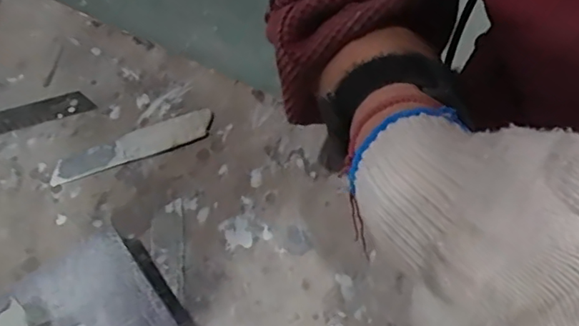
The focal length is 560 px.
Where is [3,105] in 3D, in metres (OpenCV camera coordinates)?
(-0.189, -0.038, 0.369)

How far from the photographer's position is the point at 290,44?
24.8cm

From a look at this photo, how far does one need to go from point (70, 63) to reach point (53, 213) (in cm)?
11.3

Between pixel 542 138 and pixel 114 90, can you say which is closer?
pixel 542 138

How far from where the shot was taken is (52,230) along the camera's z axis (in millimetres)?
327

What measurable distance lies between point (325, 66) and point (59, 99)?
20.7 centimetres

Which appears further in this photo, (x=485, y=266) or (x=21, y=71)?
(x=21, y=71)

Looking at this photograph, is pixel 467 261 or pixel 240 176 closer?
pixel 467 261

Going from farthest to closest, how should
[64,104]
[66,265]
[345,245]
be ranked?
[64,104]
[345,245]
[66,265]

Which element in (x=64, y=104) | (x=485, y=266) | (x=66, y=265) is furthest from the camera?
(x=64, y=104)

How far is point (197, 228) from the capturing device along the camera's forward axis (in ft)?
1.073

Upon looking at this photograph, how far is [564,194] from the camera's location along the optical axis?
0.146m

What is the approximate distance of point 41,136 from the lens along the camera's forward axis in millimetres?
356

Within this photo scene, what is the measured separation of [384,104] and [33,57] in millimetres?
283

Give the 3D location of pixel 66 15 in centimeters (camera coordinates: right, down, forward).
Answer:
(-16.5, -10.9, 41.1)

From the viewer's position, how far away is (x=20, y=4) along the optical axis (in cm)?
41.4

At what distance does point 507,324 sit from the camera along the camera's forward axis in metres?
0.150

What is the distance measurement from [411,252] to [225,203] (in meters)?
0.170

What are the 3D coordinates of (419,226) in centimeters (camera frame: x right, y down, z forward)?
(4.2, 2.0, 17.8)

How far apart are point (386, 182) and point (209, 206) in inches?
6.58

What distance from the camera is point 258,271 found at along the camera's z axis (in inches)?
12.43

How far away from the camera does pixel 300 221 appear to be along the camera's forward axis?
32.8cm

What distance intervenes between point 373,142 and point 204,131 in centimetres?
17.7
